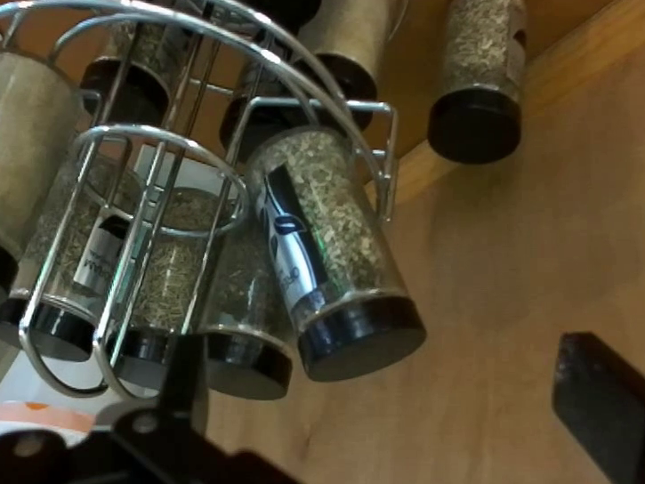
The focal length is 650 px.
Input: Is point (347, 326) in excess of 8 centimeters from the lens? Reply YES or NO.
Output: YES
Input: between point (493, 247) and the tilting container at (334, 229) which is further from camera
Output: Point (493, 247)
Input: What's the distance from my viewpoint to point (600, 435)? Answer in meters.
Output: Roughly 0.14 meters
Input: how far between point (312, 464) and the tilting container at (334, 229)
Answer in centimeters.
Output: Roughly 24 centimeters
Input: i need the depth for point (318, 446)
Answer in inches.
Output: Roughly 16 inches
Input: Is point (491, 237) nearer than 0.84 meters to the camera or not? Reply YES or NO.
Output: YES
